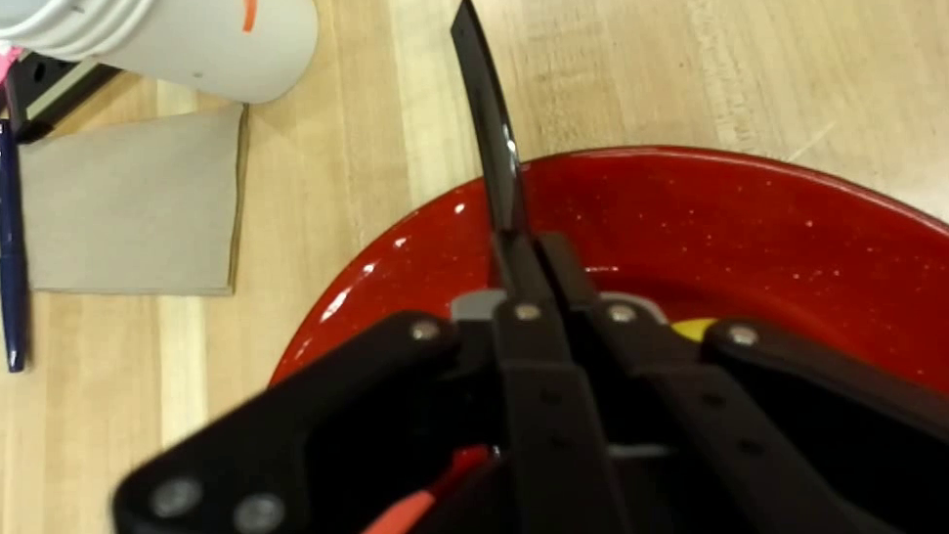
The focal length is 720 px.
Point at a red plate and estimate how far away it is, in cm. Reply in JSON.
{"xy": [729, 234], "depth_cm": 19.3}
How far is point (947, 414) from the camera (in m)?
0.101
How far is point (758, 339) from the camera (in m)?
0.118
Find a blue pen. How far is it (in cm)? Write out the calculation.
Location: (12, 261)
Edge pixels: (2, 119), (19, 371)
Span in the image = √((19 - 2)² + (371 - 119)²) = 253 px
True span ≈ 14.1 cm
Distance from the camera = focal length × true span / span in the image = 720 × 14.1 / 253 = 40.1 cm
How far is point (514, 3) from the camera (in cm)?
25.7
